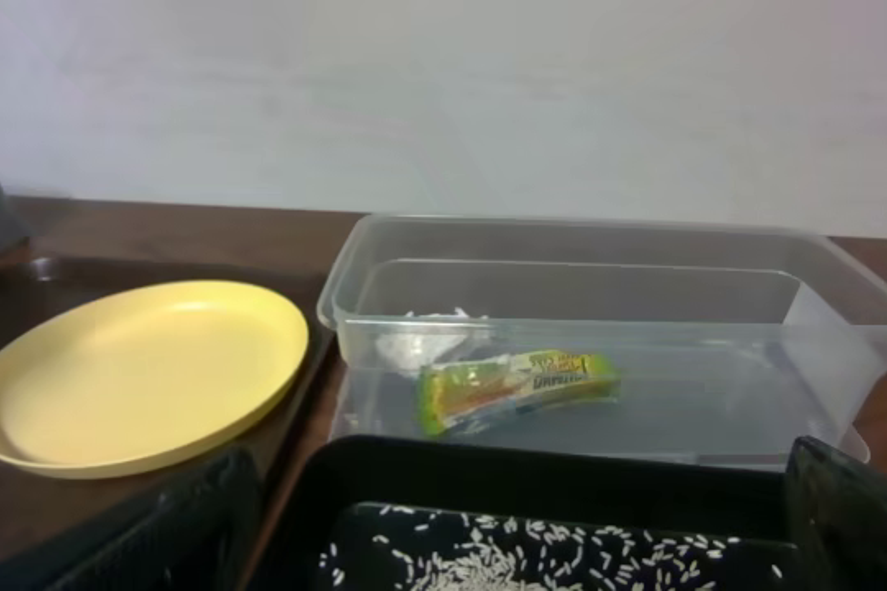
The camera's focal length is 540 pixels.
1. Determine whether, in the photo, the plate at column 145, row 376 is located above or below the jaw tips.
above
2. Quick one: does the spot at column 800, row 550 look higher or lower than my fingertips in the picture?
lower
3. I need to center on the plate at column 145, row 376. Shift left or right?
left
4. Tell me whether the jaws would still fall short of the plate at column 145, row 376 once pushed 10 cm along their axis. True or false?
true
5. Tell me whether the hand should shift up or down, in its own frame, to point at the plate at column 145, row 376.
down
